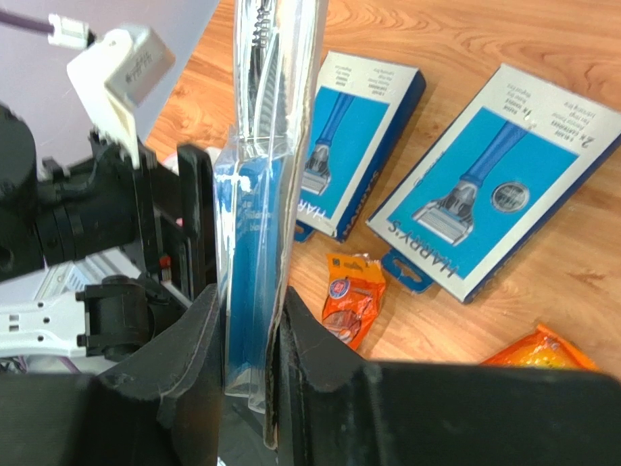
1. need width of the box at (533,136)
approximately 11.7 centimeters
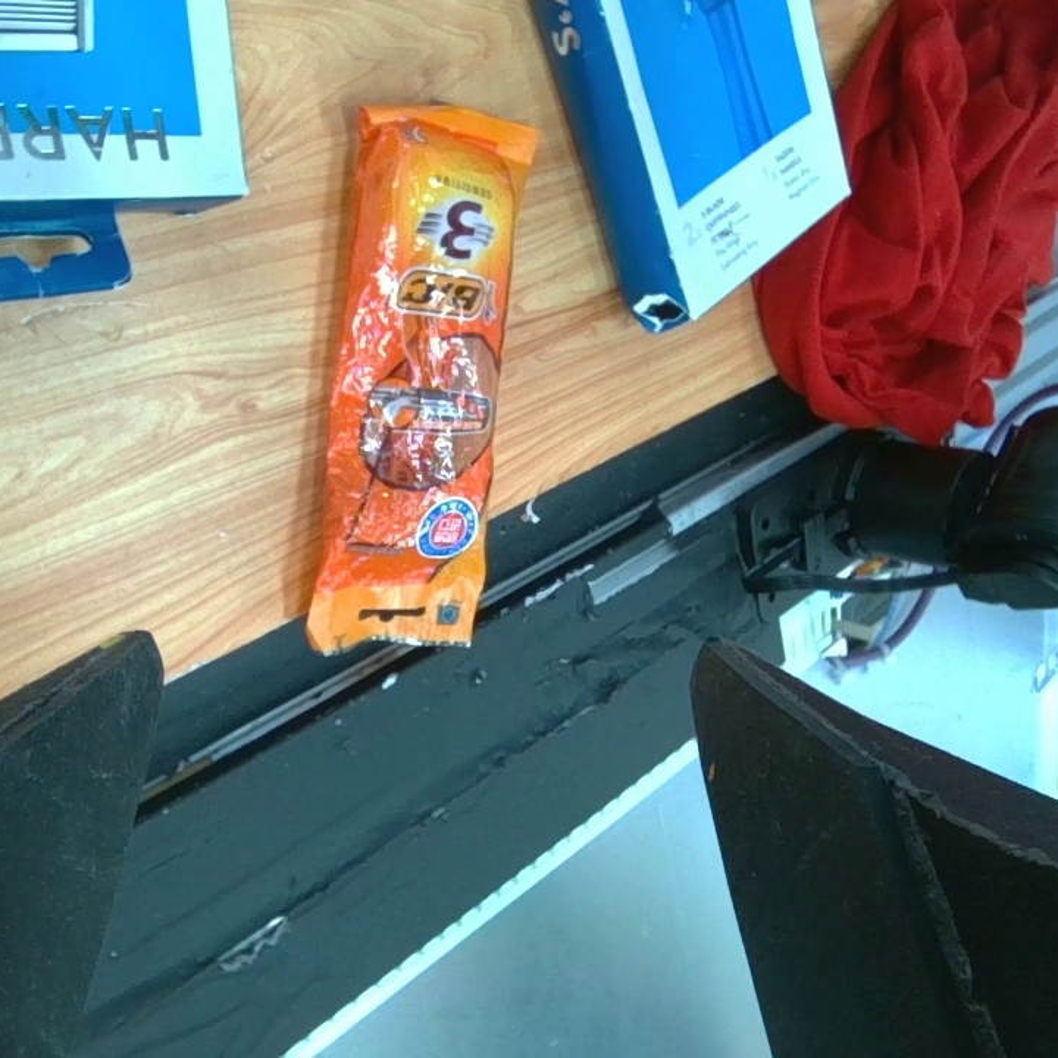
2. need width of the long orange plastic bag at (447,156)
approximately 5.5 centimeters
